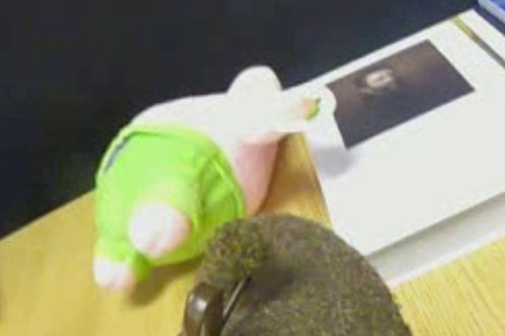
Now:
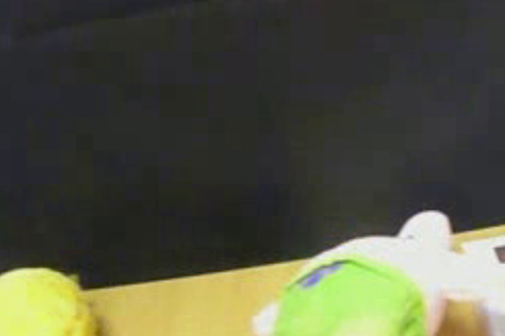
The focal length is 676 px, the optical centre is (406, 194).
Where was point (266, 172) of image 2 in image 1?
[105, 84]
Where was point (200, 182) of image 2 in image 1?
[49, 114]
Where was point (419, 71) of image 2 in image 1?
out of view
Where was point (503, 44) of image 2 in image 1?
out of view
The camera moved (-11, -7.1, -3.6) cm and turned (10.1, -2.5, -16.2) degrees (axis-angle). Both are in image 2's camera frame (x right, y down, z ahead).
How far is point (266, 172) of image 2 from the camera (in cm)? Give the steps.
Same point in image 1: (105, 84)
Lens distortion: too large to triangulate
Estimated depth ~ 76.5 cm
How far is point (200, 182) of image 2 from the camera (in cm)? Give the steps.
Same point in image 1: (49, 114)
Lens distortion: too large to triangulate
Estimated depth ~ 76.3 cm
